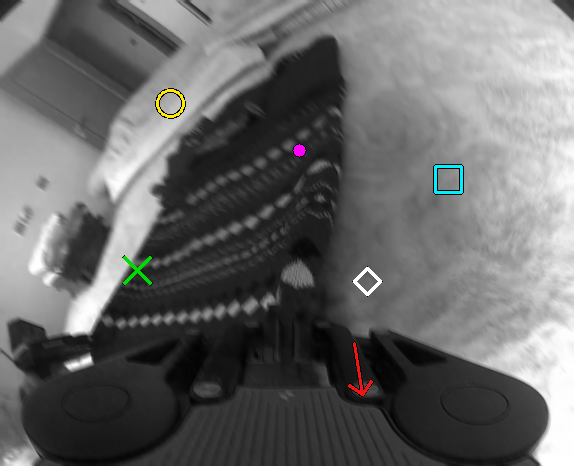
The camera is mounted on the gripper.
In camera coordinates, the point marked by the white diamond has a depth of 0.19 m.
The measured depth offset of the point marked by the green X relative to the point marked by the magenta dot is 0.09 m.
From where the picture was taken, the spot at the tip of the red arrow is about 0.06 m away.
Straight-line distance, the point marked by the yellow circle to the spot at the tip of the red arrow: 0.81 m.
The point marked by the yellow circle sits 0.64 m from the camera.
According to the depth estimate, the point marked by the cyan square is 0.18 m from the camera.
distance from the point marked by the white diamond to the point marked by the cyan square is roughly 0.10 m
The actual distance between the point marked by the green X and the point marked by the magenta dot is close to 0.30 m.
